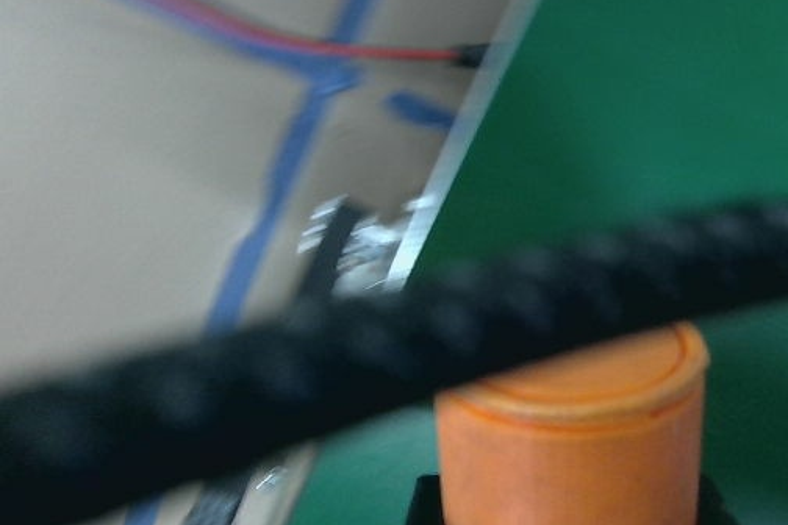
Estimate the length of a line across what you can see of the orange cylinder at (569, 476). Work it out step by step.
Actual size: about 4.5 cm
Opposite edges: (441, 476), (698, 476)
Size in the image = 698 - 441 = 257 px
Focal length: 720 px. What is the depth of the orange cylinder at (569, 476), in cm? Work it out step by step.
Distance from the camera = focal length * actual size / size in the image = 720 * 4.5 / 257 = 12.6 cm
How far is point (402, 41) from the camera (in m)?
0.25
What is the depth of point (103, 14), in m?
0.24
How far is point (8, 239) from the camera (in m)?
0.25
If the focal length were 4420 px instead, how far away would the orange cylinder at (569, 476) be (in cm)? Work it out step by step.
Distance from the camera = focal length * actual size / size in the image = 4420 * 4.5 / 257 = 77.4 cm
